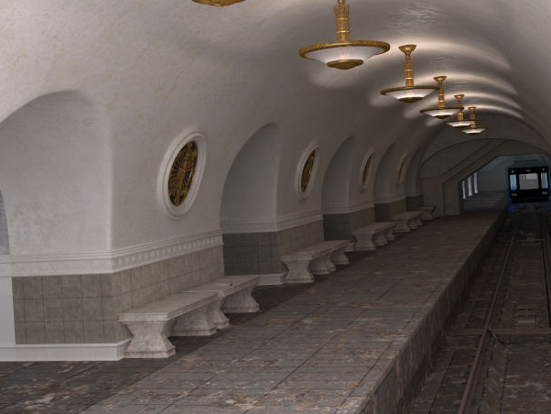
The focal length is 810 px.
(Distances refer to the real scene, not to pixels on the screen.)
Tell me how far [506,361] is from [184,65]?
6974mm

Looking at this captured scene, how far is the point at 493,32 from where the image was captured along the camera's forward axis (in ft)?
33.1

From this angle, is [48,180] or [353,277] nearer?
[48,180]

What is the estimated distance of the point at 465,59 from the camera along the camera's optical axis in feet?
47.8

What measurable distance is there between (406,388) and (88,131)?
4.79m

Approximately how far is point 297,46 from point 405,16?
154 centimetres

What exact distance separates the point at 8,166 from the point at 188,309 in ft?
8.54

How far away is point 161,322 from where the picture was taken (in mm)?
9192

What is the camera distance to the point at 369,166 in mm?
22569

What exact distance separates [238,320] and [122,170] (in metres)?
3.13

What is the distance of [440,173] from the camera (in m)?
33.2

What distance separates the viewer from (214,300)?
34.3 ft

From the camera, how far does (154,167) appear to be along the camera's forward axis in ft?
32.9

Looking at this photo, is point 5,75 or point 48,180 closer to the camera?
point 5,75

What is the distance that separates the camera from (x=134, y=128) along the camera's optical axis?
916 cm

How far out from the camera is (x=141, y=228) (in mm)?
9945

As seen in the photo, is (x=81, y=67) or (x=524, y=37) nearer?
(x=81, y=67)

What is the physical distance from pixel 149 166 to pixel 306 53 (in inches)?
97.8

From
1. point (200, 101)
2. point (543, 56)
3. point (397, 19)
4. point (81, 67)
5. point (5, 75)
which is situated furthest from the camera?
point (397, 19)

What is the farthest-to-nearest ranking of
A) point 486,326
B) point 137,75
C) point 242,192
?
1. point 242,192
2. point 486,326
3. point 137,75

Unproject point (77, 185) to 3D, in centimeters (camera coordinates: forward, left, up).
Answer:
(924, 221, 24)

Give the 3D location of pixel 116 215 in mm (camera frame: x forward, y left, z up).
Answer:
(9352, 1795, -95)

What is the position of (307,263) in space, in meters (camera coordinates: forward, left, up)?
(14.94, -0.58, -1.03)
